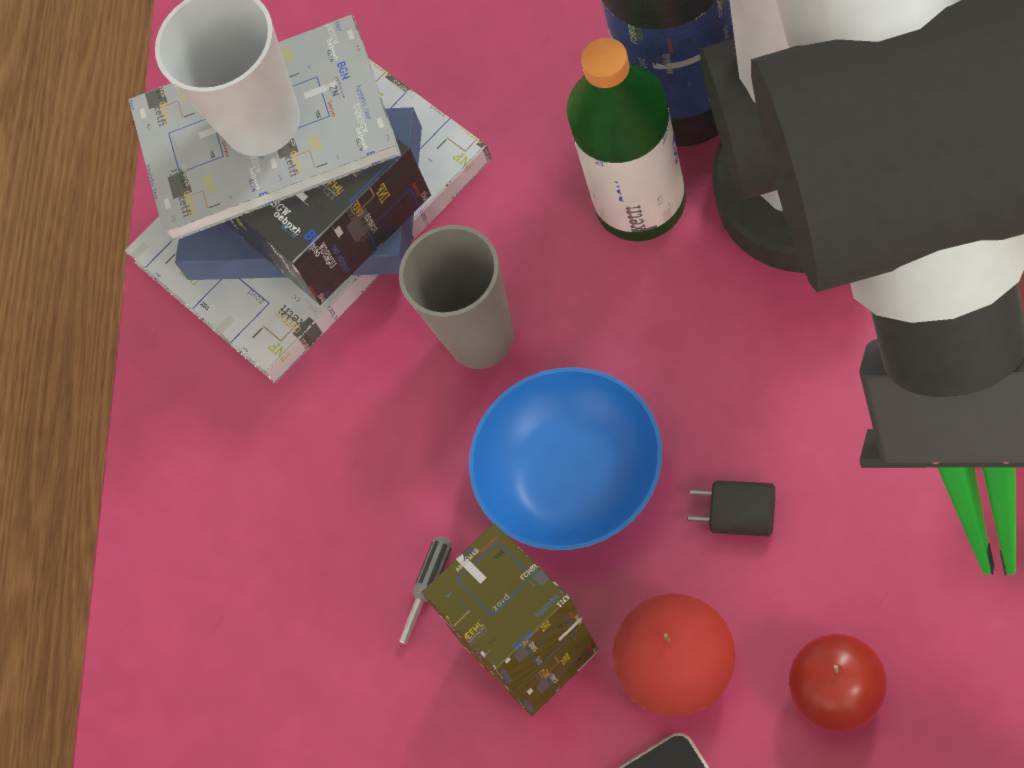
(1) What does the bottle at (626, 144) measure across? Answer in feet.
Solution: Around 0.2 feet across.
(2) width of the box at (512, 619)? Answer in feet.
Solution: About 0.2 feet, judging by the image.
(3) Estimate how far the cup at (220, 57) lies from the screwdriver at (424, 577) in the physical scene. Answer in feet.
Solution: ~1.3 feet
